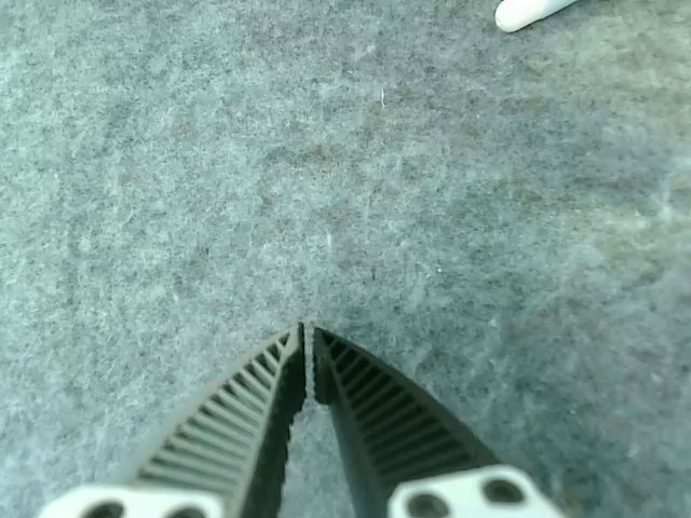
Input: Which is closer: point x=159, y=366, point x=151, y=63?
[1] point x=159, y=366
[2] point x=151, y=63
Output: [1] point x=159, y=366
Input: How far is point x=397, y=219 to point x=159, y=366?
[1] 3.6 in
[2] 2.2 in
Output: [1] 3.6 in
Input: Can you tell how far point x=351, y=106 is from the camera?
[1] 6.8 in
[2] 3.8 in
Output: [1] 6.8 in
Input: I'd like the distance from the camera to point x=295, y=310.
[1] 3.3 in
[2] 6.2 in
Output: [2] 6.2 in
